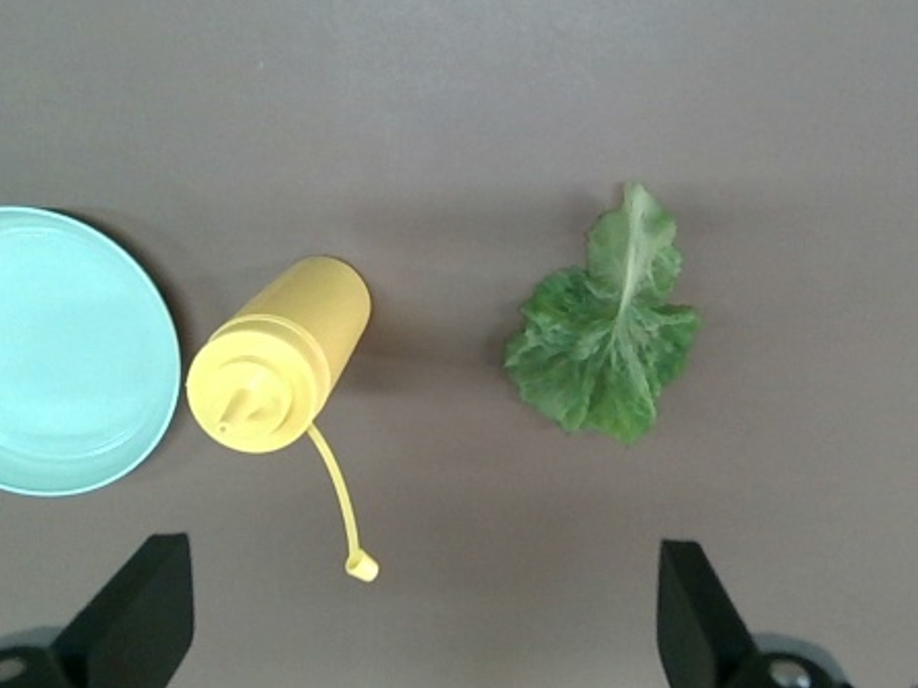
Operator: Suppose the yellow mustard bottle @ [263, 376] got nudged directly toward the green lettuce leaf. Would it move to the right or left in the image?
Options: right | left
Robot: right
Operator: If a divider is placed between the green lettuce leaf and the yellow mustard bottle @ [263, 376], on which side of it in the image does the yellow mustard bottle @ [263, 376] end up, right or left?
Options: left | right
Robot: left
